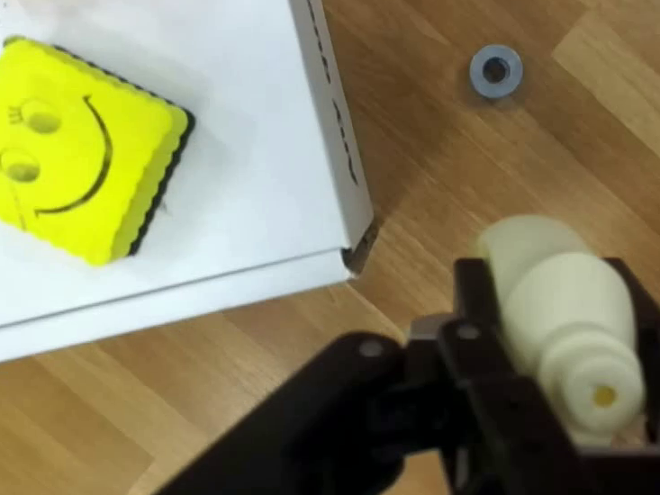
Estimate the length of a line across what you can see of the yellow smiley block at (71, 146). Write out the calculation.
Real span ≈ 5.0 cm
Opposite edges: (30, 233), (106, 73)
Span in pixels = √((106 − 30)² + (233 − 73)²) = 177 px
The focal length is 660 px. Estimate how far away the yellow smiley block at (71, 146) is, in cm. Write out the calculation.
Depth = focal length × real span / span in pixels = 660 × 5.0 / 177 = 18.6 cm
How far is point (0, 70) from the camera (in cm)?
18.1
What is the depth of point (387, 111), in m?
0.310
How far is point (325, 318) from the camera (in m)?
0.321
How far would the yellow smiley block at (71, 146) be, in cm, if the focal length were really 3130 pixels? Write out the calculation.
Depth = focal length × real span / span in pixels = 3130 × 5.0 / 177 = 88.4 cm
